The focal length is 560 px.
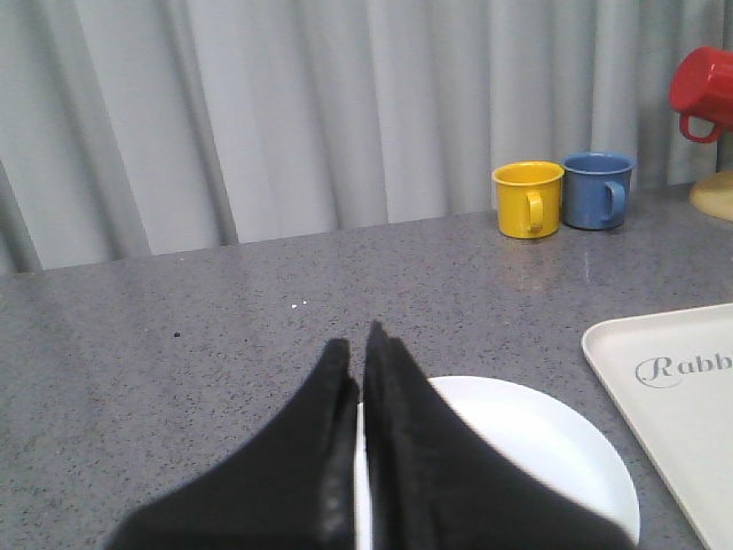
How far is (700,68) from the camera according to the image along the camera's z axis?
0.567 m

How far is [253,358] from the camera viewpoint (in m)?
0.494

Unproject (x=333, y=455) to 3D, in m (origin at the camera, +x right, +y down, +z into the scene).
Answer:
(-0.004, 0.027, 0.075)

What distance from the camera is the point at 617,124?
0.680 metres

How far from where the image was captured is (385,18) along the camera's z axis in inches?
24.91

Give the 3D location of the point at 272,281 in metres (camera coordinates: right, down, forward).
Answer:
(-0.107, 0.036, 0.628)

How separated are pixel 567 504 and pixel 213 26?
0.661m

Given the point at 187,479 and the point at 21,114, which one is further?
the point at 21,114

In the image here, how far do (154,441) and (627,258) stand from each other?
1.514 feet

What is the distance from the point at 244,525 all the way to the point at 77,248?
77.6cm

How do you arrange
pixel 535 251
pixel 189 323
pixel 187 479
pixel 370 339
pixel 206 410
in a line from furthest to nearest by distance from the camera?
pixel 535 251, pixel 189 323, pixel 206 410, pixel 187 479, pixel 370 339

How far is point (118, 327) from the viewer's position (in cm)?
58.1

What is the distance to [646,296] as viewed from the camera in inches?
19.59

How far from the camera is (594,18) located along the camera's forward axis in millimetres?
645

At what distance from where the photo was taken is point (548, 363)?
433 millimetres

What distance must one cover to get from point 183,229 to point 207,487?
27.88 inches

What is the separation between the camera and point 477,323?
49.4cm

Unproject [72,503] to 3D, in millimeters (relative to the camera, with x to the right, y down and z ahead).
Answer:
(-193, 166, 371)

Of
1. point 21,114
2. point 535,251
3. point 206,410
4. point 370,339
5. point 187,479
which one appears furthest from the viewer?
point 21,114

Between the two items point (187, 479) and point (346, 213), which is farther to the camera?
point (346, 213)

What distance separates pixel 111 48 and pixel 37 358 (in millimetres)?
347

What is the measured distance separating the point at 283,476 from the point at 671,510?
31.8 centimetres

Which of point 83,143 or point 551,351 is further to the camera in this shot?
point 83,143
